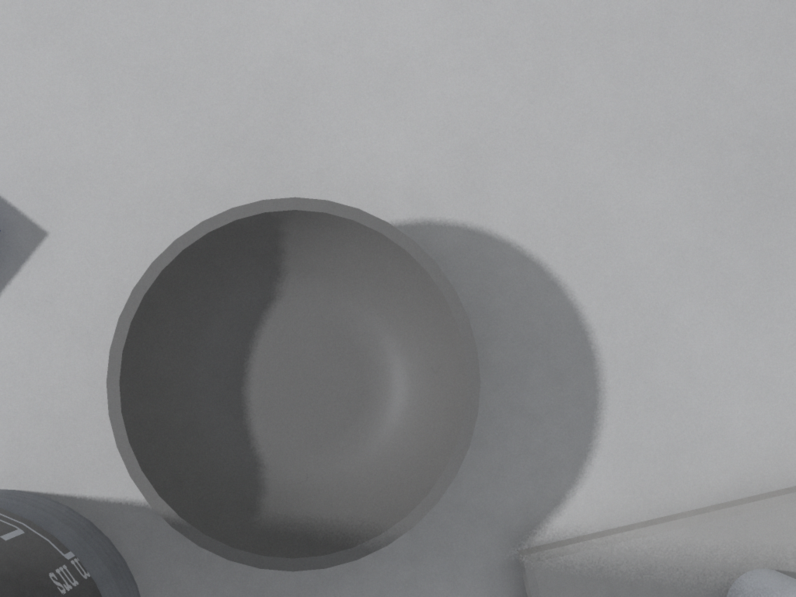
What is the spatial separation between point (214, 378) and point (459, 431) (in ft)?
0.21

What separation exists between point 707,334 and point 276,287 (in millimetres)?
111

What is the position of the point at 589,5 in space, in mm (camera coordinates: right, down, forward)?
(50, -76, 360)

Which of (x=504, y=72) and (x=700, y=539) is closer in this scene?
(x=700, y=539)

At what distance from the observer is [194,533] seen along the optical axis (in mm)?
320

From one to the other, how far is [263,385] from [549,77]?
4.27 inches

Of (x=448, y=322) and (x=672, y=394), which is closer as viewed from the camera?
(x=448, y=322)

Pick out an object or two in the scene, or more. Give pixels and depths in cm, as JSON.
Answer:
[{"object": "bowl", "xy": [293, 384], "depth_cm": 34.7}]

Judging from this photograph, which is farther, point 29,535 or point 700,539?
point 700,539

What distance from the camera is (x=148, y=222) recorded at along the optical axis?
353mm

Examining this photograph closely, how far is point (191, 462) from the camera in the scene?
1.109ft

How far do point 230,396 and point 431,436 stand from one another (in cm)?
5.2

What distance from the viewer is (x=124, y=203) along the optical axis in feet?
1.16

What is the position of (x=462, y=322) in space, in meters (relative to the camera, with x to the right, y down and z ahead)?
(0.015, 0.006, 0.324)

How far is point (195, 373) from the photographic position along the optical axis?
34.5cm

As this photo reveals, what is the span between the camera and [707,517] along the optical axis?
0.34m

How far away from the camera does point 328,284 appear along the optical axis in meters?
0.35

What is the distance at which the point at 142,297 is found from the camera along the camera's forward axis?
32.3 cm
